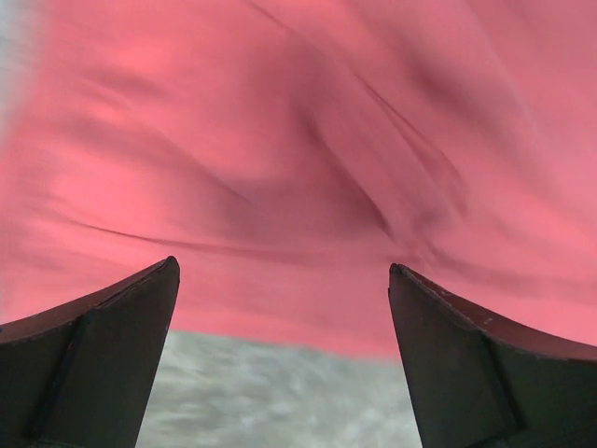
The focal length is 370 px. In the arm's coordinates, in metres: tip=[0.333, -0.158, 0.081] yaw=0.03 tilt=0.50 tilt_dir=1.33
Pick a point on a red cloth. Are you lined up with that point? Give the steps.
Red cloth: at (298, 159)
Where the gripper would land: (270, 210)
Error right in the image ≈ 0.017 m
Error up in the image ≈ 0.031 m
Image right, in the arm's axes = (cos(yaw), sin(yaw)) = (cos(0.03), sin(0.03)) = (1.000, 0.030)
Image up, in the arm's axes = (-sin(yaw), cos(yaw)) = (-0.030, 1.000)
Move = error right × image right + error up × image up = 0.017 × (1.000, 0.030) + 0.031 × (-0.030, 1.000) = (0.016, 0.032) m
Goal = tip + move = (0.333, -0.158) + (0.016, 0.032) = (0.349, -0.126) m
Length of the move = √(0.016² + 0.032²) = 0.036 m
Lined up (within 0.02 m)? 0.036 ≥ 0.02, so no
